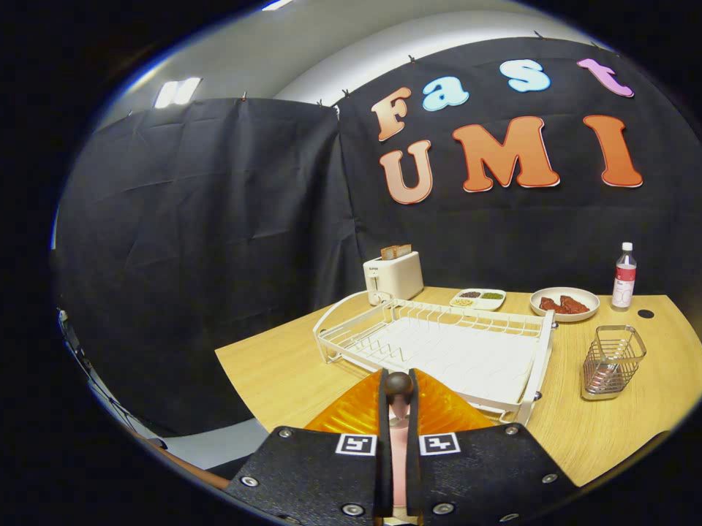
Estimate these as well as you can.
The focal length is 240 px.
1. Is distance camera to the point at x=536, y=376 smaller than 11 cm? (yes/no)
no
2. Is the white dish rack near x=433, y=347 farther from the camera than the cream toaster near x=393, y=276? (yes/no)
no
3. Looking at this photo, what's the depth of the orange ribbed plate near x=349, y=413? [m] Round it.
0.09 m
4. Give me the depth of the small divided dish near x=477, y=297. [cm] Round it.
63 cm
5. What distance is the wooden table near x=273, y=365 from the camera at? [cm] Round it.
47 cm
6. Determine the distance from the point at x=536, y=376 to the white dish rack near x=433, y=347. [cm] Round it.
27 cm
